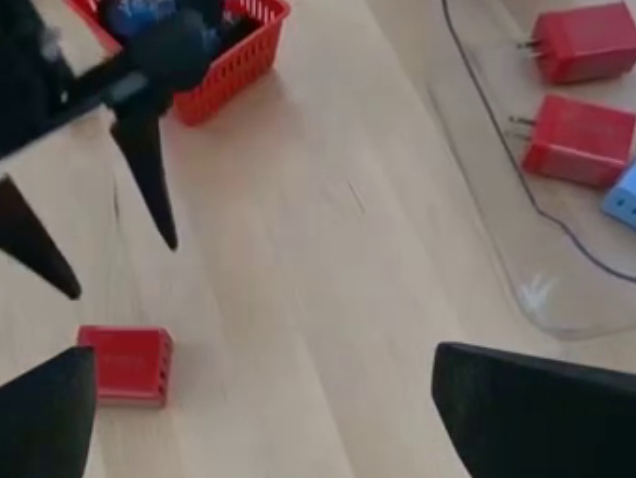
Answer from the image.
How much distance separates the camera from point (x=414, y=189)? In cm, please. 43.4 cm.
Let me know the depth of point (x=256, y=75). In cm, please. 47.8 cm.
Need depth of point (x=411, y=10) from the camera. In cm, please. 51.2 cm.
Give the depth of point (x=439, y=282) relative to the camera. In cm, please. 40.1 cm.
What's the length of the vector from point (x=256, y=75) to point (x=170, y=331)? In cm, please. 21.4 cm.
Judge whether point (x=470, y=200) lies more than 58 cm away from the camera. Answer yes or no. No.
